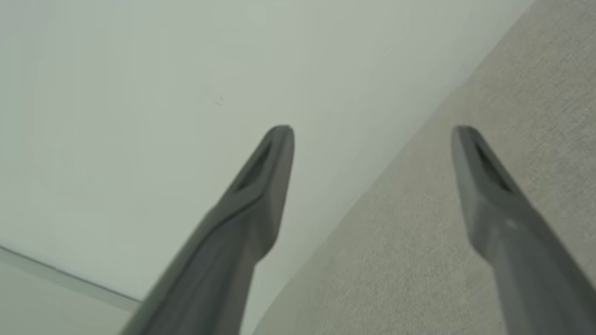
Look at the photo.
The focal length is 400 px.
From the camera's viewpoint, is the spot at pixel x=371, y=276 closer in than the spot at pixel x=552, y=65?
no
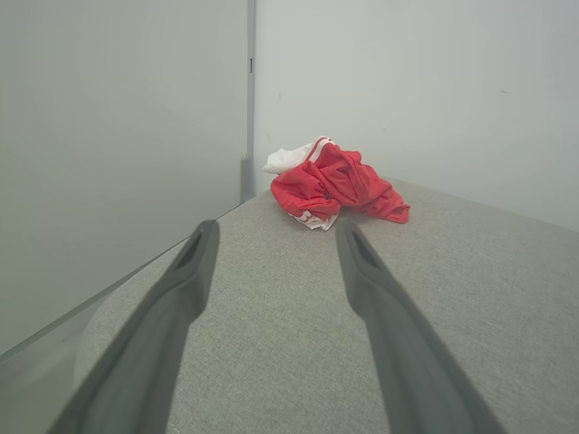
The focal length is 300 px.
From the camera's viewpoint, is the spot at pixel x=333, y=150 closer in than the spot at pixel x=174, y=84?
yes
